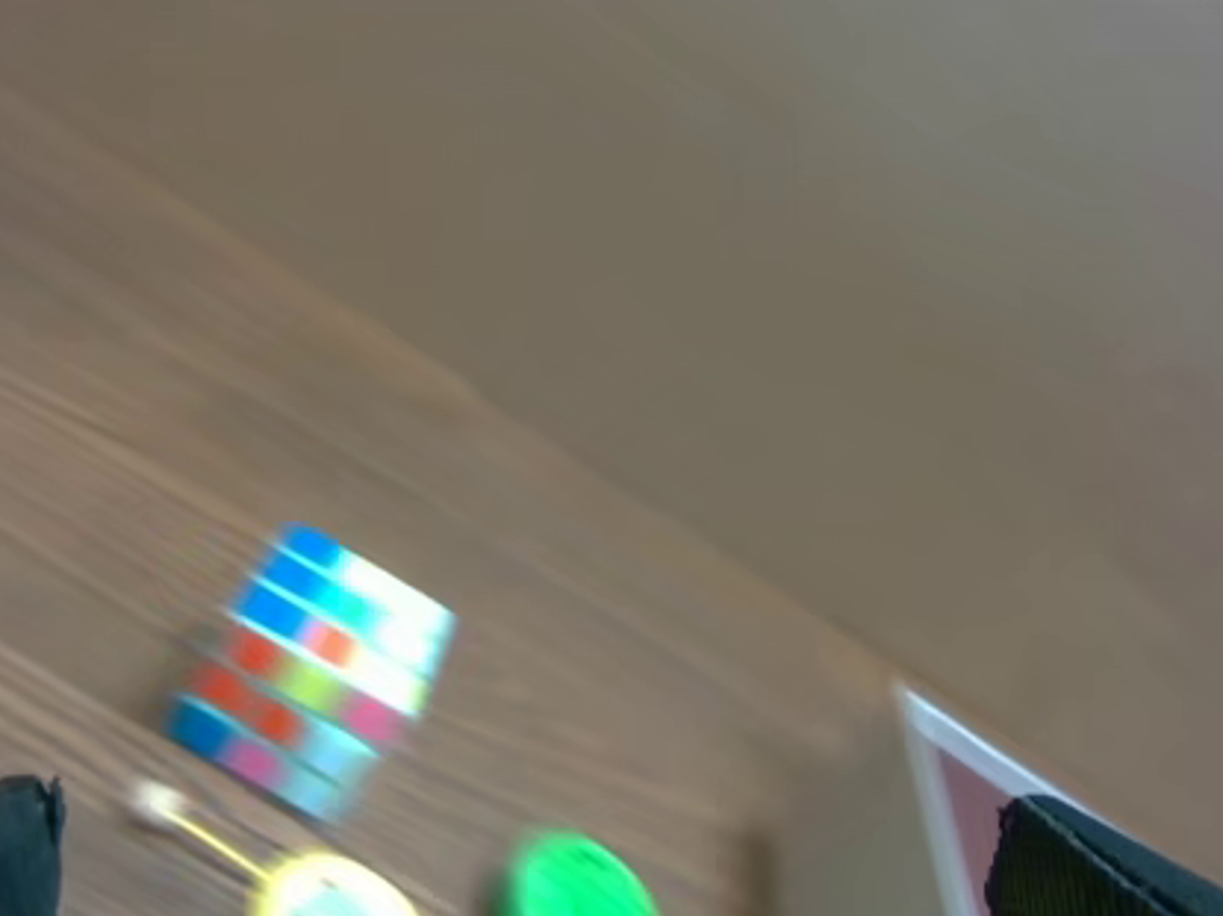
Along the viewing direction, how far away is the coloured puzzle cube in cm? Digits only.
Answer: 27.3
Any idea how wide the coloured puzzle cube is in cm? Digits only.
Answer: 5.8
